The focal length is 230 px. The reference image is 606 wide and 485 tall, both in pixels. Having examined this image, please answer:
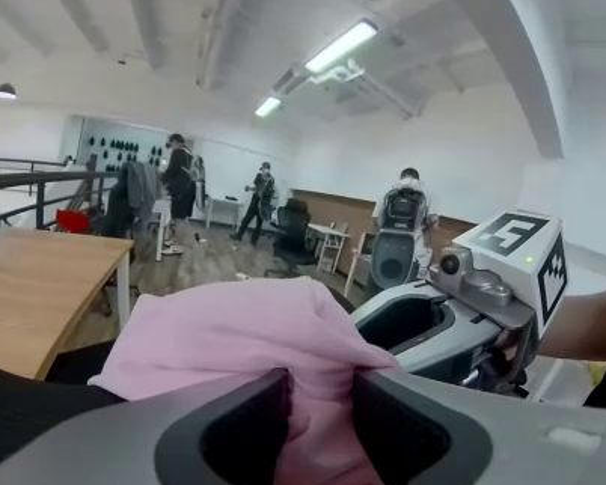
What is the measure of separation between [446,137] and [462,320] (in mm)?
3114

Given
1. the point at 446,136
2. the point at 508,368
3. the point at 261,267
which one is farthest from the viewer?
the point at 261,267

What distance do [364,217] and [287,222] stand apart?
134.9cm

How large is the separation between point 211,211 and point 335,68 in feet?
14.173

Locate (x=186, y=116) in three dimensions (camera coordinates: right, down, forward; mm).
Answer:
(-2805, -2999, 4845)

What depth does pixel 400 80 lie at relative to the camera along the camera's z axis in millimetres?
2617

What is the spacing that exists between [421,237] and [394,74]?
7.917ft

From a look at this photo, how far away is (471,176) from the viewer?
2.114m

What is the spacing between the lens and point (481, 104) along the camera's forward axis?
1975mm

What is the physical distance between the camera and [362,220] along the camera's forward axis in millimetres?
3702

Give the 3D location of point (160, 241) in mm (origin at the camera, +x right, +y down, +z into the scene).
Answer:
(-1815, -24, 2698)

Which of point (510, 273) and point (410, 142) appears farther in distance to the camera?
point (410, 142)

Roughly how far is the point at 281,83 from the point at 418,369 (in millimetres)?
4019

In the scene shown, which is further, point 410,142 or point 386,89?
point 410,142

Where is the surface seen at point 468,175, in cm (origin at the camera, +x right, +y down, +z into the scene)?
(183.1, -78.2, 214.4)

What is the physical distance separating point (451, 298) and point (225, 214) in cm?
593.7

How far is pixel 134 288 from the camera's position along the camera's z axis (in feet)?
6.196

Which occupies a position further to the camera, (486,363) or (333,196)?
(333,196)

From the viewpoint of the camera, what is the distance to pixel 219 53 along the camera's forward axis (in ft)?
10.794

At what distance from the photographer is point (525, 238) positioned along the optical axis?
12.9 cm

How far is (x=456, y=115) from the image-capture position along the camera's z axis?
2.274 meters

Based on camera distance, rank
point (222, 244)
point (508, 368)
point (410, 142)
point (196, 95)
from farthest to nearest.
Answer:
point (196, 95)
point (222, 244)
point (410, 142)
point (508, 368)

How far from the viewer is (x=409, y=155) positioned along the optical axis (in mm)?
2867
